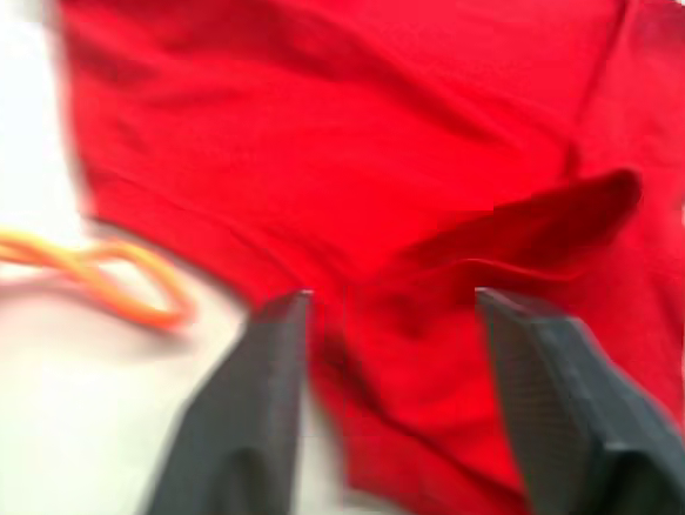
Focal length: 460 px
Input: Tell me how far into the scene the spot at pixel column 550, row 134 sits, measured from the camera.
Output: Roughly 21.7 cm from the viewpoint.
Input: depth from camera for the spot at pixel column 288, row 40
Output: About 20.7 cm.
Input: Depth of the spot at pixel column 388, row 248 from the viewer?
Output: Around 16.1 cm.
Input: How far is the spot at pixel column 21, row 234 from where the picture was taken?
Output: Looks like 13.8 cm.
Input: Find the depth of the spot at pixel column 388, row 285.
Output: It's roughly 15.0 cm from the lens.
Input: Tell me the distance between the spot at pixel column 357, row 54 and the spot at pixel column 73, row 105.
Output: About 12.5 cm, straight-line.
Input: The spot at pixel column 73, row 105 is how far from the camera?
Output: That's 19.2 cm.
